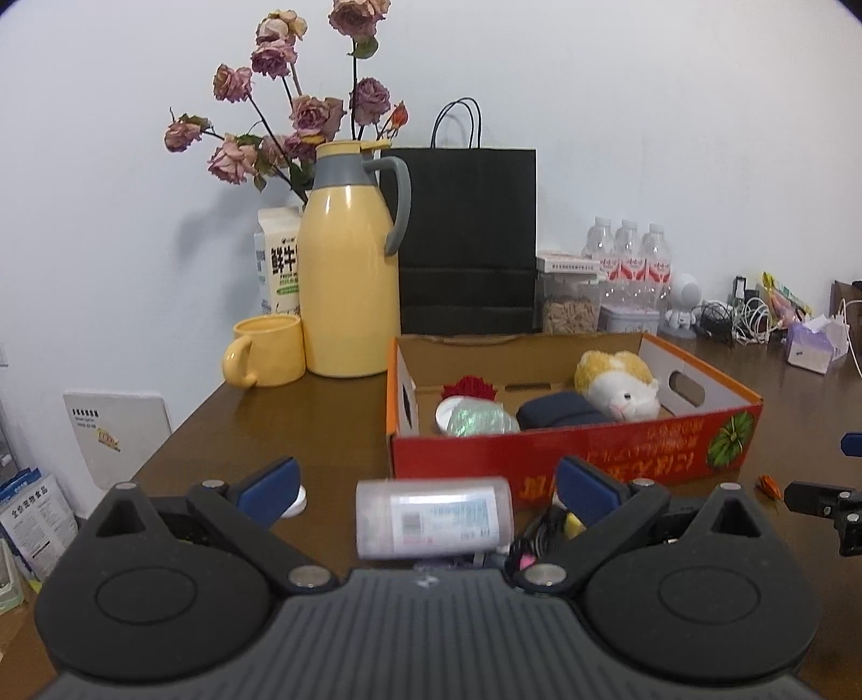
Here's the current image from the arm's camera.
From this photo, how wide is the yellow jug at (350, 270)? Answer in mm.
131
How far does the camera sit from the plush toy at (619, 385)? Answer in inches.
14.7
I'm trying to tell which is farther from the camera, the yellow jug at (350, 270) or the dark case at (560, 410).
yellow jug
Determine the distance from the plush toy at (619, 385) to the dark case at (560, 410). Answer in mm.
75
